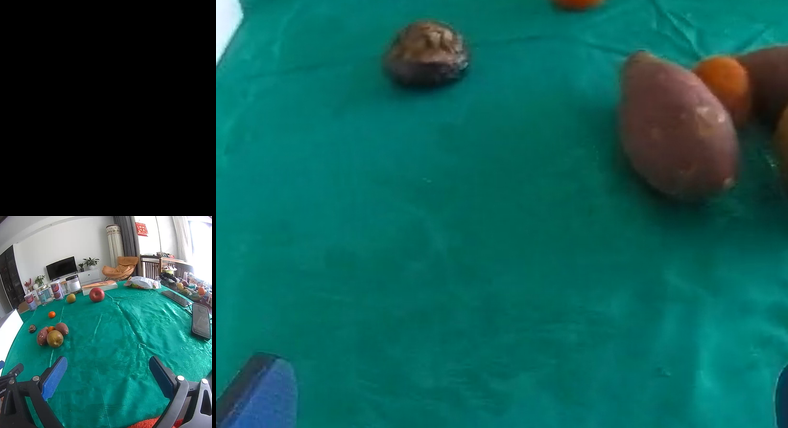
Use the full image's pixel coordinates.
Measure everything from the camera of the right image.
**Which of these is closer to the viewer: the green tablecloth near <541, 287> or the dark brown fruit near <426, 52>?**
green tablecloth

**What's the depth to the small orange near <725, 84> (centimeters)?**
22.9

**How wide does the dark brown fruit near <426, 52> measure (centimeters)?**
4.2

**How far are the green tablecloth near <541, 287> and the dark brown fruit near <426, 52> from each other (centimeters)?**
13.7

